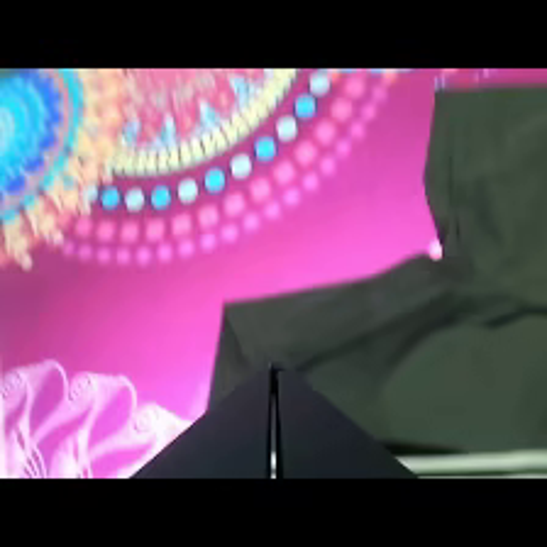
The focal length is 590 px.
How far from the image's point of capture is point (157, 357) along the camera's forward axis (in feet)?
1.93

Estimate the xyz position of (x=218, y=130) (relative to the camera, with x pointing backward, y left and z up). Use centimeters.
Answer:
(-66.4, 4.1, 17.3)

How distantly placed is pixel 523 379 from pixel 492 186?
0.17m

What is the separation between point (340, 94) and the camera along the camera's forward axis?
2.037 feet

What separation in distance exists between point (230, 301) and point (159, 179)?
0.18 metres

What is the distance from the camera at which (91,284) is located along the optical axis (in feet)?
2.14

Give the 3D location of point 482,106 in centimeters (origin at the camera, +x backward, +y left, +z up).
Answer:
(-55.3, -21.5, 16.7)

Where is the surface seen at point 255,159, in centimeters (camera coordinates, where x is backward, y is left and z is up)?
(-63.0, 0.0, 13.3)

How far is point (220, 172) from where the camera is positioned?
0.64 m

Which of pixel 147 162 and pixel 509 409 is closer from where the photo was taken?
pixel 509 409

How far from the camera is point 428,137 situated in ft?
1.85

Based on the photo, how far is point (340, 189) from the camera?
580 mm

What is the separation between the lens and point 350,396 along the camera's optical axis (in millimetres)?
499

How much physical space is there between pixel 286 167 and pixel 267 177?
0.075 feet

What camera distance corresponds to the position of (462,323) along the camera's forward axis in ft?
1.59

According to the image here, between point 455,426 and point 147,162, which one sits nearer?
point 455,426

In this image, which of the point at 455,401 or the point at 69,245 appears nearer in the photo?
the point at 455,401

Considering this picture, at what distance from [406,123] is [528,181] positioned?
0.432ft

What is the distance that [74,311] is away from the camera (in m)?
0.65

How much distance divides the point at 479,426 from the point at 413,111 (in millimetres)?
310

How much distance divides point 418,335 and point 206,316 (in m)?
0.21
